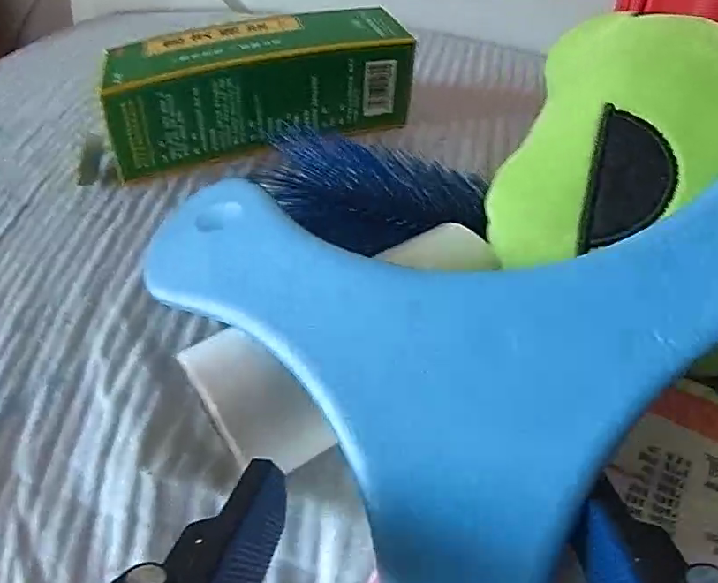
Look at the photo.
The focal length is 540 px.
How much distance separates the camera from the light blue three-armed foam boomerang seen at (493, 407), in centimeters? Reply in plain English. The light blue three-armed foam boomerang seen at (493, 407) lies at roughly 10.4 cm from the camera.
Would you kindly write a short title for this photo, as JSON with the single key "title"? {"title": "Colourful Household Items on a Pale Cloth"}
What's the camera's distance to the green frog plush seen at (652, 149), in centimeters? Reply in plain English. The z-distance from the camera to the green frog plush seen at (652, 149) is 13.4 cm.
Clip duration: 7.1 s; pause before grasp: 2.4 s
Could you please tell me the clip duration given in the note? 7.1 s
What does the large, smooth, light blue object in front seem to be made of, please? It seems to be made of plastic.
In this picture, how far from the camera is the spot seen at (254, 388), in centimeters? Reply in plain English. The distance between the lens and the spot seen at (254, 388) is 13.7 cm.
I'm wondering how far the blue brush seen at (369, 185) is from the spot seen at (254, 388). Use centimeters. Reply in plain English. Going straight from the spot seen at (254, 388) to the blue brush seen at (369, 185) covers 10.7 cm.
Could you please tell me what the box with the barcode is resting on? A pale, wrinkled cloth
